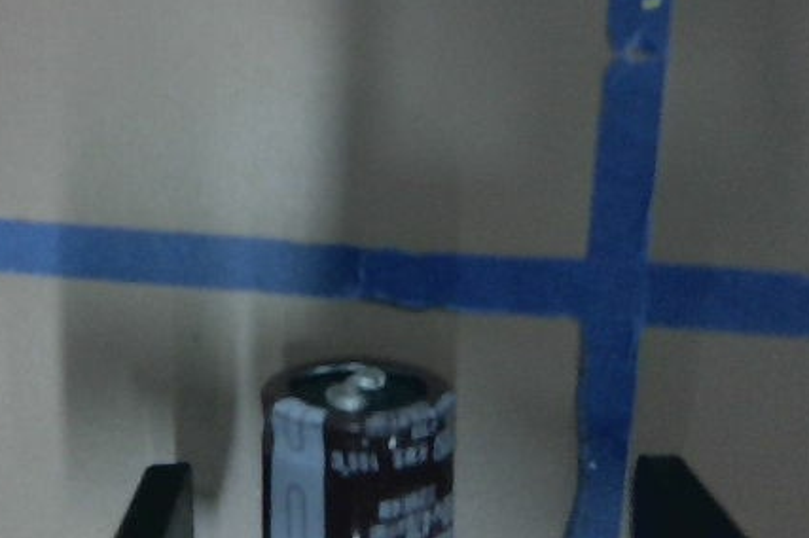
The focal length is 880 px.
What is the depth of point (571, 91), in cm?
15.1
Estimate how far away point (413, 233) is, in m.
0.156
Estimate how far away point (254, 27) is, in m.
0.156
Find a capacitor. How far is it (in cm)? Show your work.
Pixel: (359, 430)
Edges: (264, 494), (451, 494)
Size in pixels = 451 - 264 = 187 px
True size ~ 3.0 cm
Depth = focal length * true size / size in pixels = 880 * 3.0 / 187 = 14.1 cm
